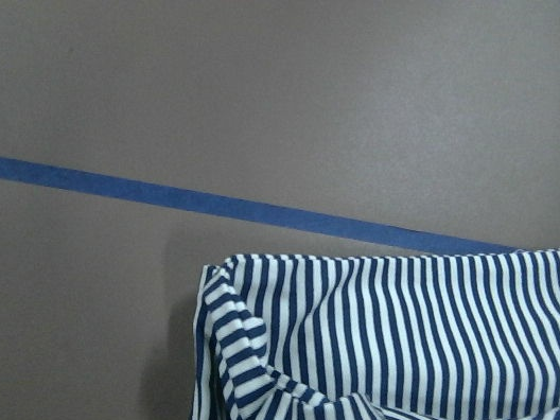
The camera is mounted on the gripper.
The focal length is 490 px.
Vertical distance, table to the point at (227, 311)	2.8 centimetres.
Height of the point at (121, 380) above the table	0.0 centimetres.
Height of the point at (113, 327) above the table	0.0 centimetres.
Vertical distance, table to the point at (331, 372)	1.7 centimetres.
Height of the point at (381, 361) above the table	1.6 centimetres.
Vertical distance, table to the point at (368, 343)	1.5 centimetres.
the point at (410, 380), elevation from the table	1.6 centimetres.
